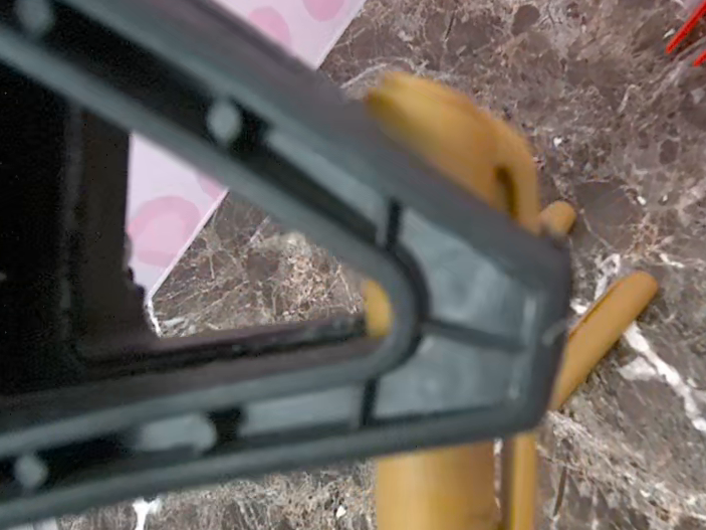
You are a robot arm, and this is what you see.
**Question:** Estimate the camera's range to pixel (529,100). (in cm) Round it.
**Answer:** 32 cm

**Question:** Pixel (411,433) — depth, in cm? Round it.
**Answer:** 6 cm

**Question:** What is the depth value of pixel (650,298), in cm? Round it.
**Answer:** 23 cm

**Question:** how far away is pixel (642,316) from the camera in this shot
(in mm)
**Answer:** 238 mm

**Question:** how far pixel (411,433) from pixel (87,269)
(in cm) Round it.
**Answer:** 5 cm

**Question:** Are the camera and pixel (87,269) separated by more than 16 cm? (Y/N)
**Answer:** N

